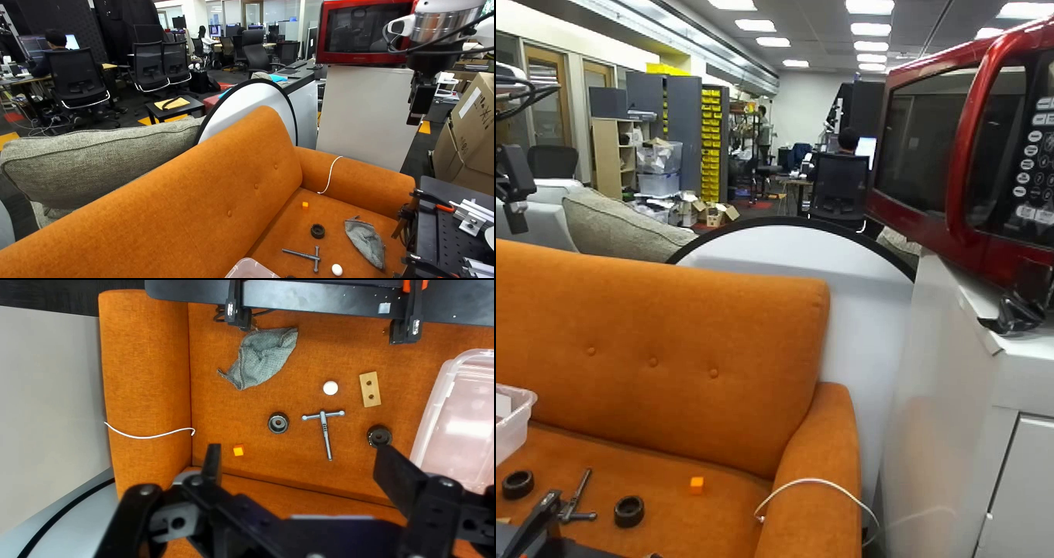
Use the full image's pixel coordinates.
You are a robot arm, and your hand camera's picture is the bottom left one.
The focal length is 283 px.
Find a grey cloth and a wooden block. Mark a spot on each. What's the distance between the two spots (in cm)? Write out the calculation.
Grey cloth: at (264, 357), depth ≈ 74.9 cm
Wooden block: at (370, 389), depth ≈ 72.9 cm
Offset across the image ≈ 28.4 cm
Depth offset = 74.9 - 72.9 = 2.0 cm
Straight-line distance = sqrt(offset across the image^2 + depth offset^2) = sqrt(28.4^2 + 2.0^2) = 28.5 cm
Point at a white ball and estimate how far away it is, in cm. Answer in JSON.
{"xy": [330, 388], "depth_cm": 73.7}
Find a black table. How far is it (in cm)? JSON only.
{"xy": [308, 299], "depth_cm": 42.3}
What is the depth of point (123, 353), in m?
0.735
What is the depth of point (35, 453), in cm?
67.8
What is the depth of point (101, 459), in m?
0.912
